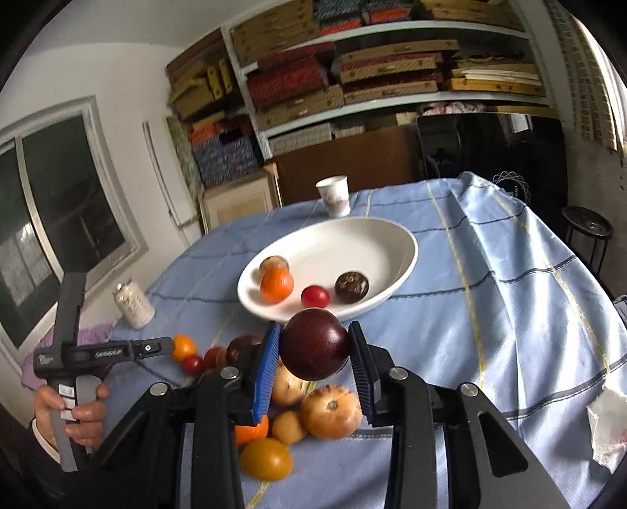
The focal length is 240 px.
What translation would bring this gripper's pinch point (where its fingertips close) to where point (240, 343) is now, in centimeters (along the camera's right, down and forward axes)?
(-6.6, 2.9, 6.4)

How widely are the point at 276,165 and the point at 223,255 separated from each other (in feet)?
3.30

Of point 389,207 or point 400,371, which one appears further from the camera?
point 389,207

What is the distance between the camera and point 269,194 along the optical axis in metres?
1.42

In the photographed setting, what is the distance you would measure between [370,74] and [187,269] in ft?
4.15

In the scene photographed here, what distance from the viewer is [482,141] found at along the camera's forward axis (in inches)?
34.93

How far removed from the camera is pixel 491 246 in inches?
11.38

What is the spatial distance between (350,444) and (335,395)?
4.4 cm

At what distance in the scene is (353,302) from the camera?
0.28m

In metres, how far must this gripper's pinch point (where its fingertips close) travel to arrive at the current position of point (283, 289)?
0.18

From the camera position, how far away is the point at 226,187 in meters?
1.50

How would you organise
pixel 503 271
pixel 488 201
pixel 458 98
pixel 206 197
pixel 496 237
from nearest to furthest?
pixel 503 271, pixel 496 237, pixel 488 201, pixel 458 98, pixel 206 197

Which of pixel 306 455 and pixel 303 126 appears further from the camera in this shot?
pixel 303 126

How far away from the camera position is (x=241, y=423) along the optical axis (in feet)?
0.21

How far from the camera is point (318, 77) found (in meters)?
0.97

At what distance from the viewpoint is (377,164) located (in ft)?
4.02

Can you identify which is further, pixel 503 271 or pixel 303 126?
pixel 303 126

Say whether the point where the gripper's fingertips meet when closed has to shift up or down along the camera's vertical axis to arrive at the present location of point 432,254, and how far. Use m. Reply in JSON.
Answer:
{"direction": "up", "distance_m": 0.055}

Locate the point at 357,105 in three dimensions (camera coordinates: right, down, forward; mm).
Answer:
(232, -885, 1092)

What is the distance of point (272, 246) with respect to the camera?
42.2 cm

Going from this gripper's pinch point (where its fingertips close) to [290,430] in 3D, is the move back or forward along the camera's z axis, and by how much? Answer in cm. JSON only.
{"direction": "forward", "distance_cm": 2.5}

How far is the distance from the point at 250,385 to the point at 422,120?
129.8 centimetres

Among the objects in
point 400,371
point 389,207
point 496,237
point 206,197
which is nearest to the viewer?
point 400,371

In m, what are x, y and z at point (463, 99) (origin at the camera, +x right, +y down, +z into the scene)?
(0.818, -0.929, 0.900)

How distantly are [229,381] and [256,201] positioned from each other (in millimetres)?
1496

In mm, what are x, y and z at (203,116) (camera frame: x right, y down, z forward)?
(-851, -1154, 1433)

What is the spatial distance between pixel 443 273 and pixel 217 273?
419 millimetres
